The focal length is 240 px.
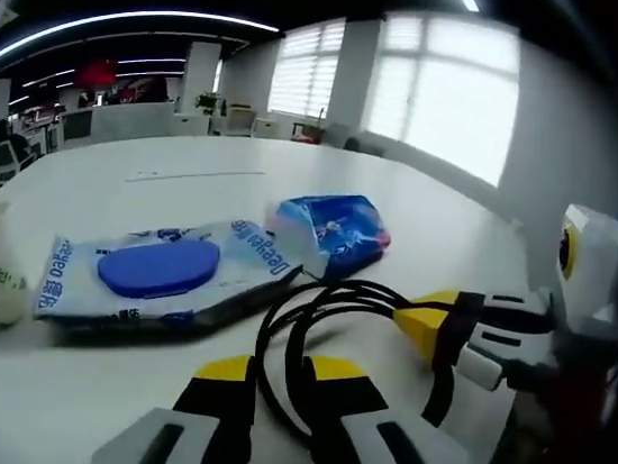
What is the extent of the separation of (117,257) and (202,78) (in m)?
5.820

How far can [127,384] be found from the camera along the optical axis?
87 mm

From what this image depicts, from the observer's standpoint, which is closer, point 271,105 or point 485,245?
point 485,245

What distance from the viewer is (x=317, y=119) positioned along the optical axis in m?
3.154

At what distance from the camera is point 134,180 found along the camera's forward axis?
0.345 metres

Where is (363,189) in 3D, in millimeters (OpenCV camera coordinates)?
(136, -106, 577)

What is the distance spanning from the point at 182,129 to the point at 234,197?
111.75 inches

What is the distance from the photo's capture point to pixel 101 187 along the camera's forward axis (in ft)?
0.971

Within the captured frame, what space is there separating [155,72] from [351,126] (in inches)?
187.00

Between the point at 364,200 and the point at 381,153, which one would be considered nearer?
the point at 364,200

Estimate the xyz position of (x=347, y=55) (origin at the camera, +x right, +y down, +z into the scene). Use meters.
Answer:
(0.561, -2.287, 2.438)

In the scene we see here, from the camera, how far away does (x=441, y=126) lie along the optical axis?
1.866 meters

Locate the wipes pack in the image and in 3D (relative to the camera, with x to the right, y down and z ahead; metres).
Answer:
(155, 275), at (-0.113, 0.032, 0.148)

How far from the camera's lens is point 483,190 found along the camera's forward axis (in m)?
1.668

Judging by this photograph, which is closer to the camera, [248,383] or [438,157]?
[248,383]

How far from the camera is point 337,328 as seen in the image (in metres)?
0.178

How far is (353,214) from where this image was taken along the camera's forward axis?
0.285 m

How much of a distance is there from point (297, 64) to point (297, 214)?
13.394 feet
